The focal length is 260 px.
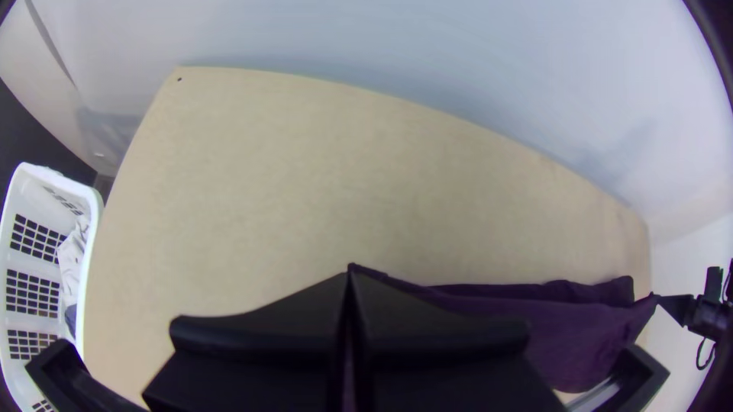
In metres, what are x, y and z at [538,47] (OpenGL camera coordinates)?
(0.225, 0.193, -0.203)

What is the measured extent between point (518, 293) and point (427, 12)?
33.2 centimetres

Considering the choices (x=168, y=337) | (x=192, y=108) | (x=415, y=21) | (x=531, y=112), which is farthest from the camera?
(x=531, y=112)

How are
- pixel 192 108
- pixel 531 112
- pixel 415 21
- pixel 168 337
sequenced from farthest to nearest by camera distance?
1. pixel 531 112
2. pixel 192 108
3. pixel 415 21
4. pixel 168 337

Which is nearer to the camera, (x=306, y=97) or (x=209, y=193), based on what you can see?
(x=209, y=193)

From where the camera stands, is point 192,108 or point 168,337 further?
point 192,108

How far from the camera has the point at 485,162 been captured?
0.303m

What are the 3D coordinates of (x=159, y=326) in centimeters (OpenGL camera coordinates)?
(-18.6, -11.5, -19.2)

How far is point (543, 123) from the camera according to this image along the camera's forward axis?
0.314 metres

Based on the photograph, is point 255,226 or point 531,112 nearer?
point 255,226

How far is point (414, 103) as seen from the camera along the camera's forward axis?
12.33 inches

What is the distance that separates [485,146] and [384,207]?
17.6 centimetres

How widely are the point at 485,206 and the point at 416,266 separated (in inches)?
4.68

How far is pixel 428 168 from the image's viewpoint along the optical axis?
28.5cm

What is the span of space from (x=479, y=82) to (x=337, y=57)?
185 millimetres

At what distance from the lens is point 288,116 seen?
279 millimetres

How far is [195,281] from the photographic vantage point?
21.3cm

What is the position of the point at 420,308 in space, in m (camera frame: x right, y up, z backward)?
(0.018, -0.025, -0.061)

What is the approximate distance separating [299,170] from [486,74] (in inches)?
10.26

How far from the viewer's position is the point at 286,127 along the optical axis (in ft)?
0.899

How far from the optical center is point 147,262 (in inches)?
8.22

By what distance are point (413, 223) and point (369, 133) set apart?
0.112 metres

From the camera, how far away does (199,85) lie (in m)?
0.276
